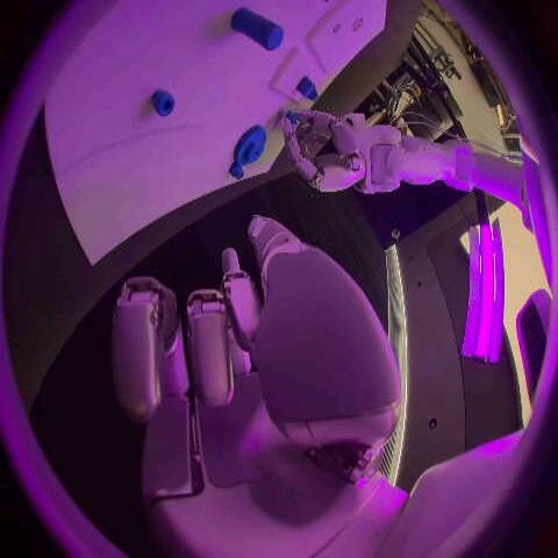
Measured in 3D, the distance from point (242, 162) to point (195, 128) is 10.6cm.
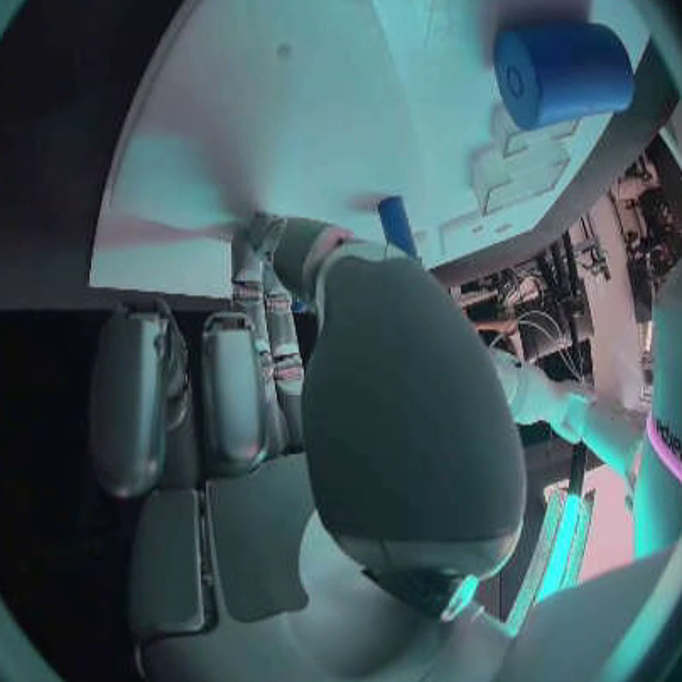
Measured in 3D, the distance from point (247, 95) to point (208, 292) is 18.4cm.
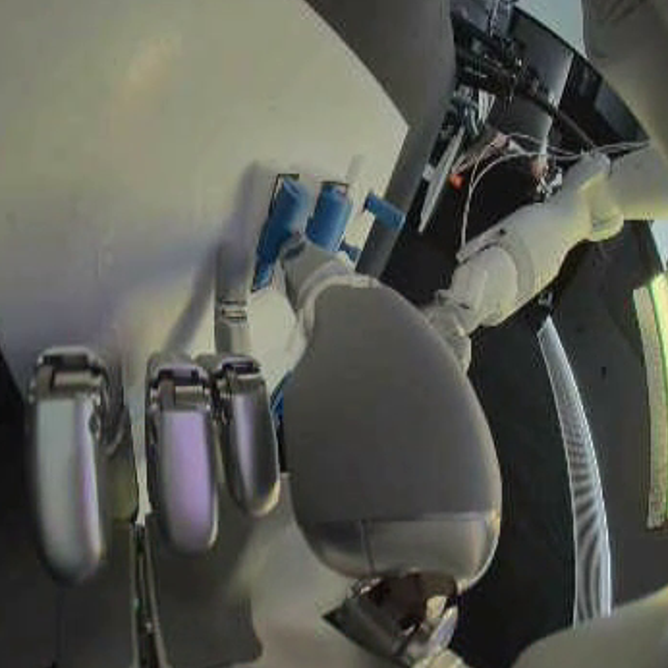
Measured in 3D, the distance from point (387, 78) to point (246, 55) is 16.5cm.
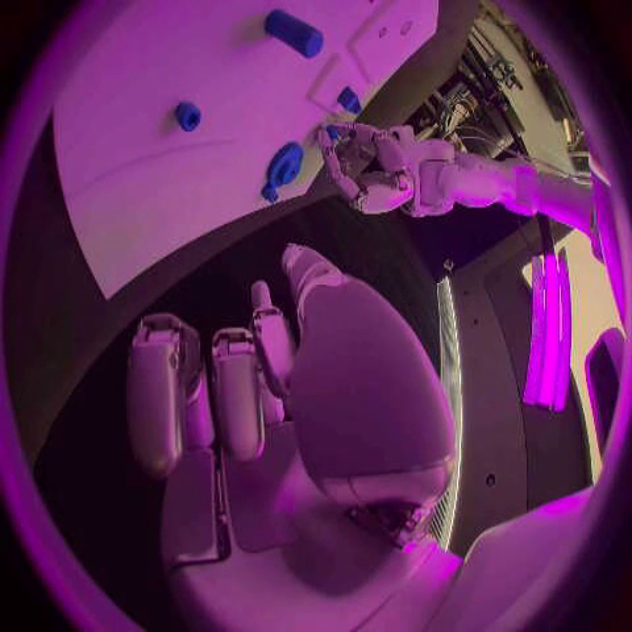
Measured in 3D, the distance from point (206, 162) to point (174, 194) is 3.7cm.
